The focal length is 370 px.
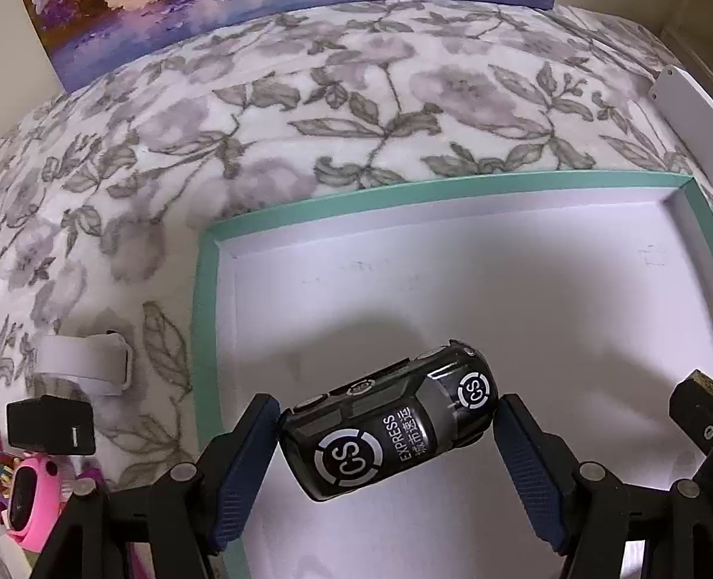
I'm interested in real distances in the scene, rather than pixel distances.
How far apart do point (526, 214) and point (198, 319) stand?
16.9 cm

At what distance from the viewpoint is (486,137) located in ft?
0.664

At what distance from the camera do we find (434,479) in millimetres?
137

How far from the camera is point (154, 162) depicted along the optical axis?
0.713 feet

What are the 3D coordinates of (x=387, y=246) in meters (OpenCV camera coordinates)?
(0.015, -0.021, 0.177)

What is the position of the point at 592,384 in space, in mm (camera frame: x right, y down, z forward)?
(112, 45, 143)

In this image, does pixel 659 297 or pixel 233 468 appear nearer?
pixel 233 468

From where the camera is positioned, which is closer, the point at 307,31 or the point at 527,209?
the point at 527,209

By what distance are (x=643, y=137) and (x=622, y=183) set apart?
10.1 cm

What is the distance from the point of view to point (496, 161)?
0.195 m

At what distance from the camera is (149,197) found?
0.208m

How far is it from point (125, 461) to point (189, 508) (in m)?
0.133

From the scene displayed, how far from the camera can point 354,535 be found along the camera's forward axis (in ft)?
0.430

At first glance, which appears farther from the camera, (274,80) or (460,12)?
(460,12)

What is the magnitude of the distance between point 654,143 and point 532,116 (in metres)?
0.113

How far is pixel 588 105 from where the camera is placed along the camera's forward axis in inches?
8.35

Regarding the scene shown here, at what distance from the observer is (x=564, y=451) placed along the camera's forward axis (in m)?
0.072

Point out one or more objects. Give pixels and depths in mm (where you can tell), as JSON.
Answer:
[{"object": "black toy van", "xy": [392, 422], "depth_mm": 94}, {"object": "grey floral cloth", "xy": [326, 93], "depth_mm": 226}, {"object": "white watch strap", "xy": [83, 363], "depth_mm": 135}, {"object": "black block", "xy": [51, 425]}, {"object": "teal-rimmed tray", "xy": [205, 313], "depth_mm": 150}]
